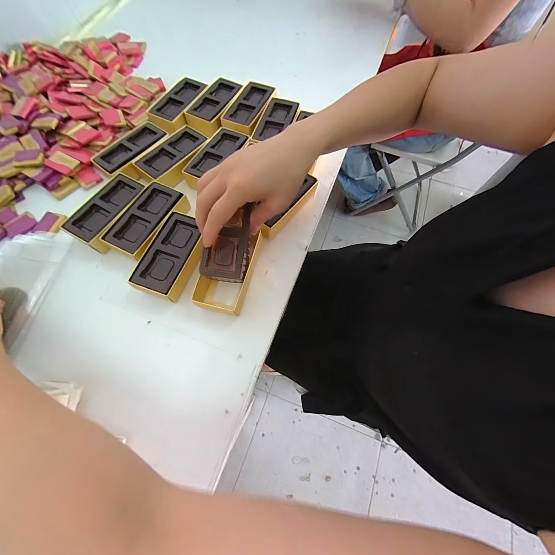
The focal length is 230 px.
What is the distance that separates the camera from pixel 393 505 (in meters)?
0.77

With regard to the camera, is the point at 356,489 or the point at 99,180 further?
the point at 356,489

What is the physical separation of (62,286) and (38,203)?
0.15 metres

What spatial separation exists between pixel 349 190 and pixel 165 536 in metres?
1.12

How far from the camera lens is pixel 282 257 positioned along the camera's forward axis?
0.34 meters

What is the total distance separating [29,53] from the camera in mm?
443

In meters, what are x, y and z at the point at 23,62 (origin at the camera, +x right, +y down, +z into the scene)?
(-0.479, -0.404, 0.439)

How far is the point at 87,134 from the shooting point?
1.277 feet

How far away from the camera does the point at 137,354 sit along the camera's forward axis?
281mm

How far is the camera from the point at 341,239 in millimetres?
1157

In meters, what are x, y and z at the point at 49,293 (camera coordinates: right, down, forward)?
(-0.301, 0.021, 0.309)

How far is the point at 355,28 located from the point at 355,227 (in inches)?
28.85

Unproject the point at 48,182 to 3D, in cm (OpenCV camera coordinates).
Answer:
(-36.2, -15.0, 36.8)

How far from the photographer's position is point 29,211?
353 millimetres

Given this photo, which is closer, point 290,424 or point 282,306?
point 282,306

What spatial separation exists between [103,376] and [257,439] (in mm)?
760

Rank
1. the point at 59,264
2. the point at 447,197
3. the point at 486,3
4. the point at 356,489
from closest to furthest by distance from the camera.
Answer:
the point at 59,264, the point at 486,3, the point at 356,489, the point at 447,197

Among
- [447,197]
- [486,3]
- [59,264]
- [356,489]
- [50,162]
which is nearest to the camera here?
[59,264]

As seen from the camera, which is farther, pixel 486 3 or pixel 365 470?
pixel 365 470

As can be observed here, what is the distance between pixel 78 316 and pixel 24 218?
0.19 metres

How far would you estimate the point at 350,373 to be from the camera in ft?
1.41

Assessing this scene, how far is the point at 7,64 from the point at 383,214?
127.4cm

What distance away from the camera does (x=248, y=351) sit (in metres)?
0.29
